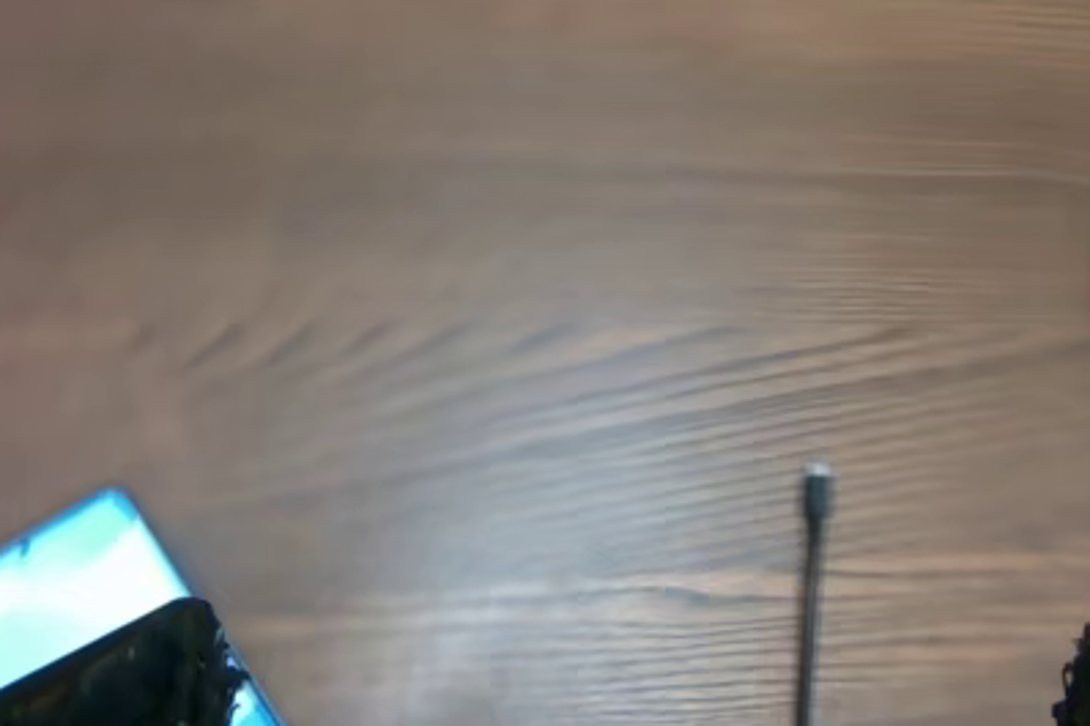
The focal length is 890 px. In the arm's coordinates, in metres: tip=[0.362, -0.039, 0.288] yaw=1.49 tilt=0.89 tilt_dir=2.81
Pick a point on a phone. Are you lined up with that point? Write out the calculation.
Phone: pixel (83, 576)
Spot straight below the gripper: (448, 693)
Error right in the picture ≈ -0.138 m
Error up in the picture ≈ 0.038 m
Picture right, in the arm's axes = (cos(yaw), sin(yaw)) = (cos(1.49), sin(1.49)) = (0.081, 0.997)
Picture up, in the arm's axes = (-sin(yaw), cos(yaw)) = (-0.997, 0.081)
Move = error right × picture right + error up × picture up = -0.138 × (0.081, 0.997) + 0.038 × (-0.997, 0.081) = (-0.049, -0.135) m
New position = tip + move = (0.362, -0.039) + (-0.049, -0.135) = (0.313, -0.174) m
Length of the move = √((-0.049)² + (-0.135)²) = 0.144 m
Lined up (within 0.02 m)? 0.144 ≥ 0.02, so no
